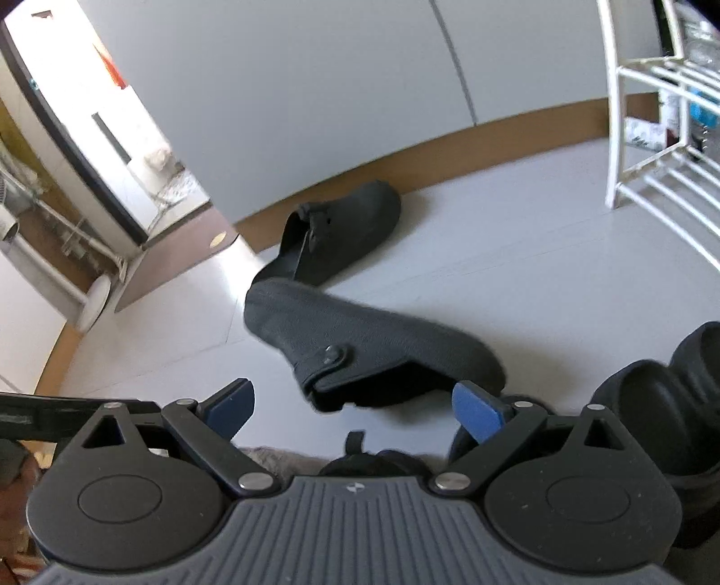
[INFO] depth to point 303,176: 54.4 centimeters
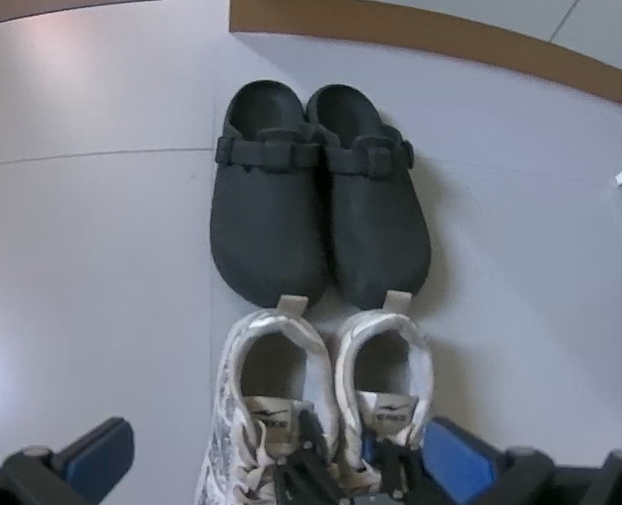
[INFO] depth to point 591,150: 70.6 centimeters
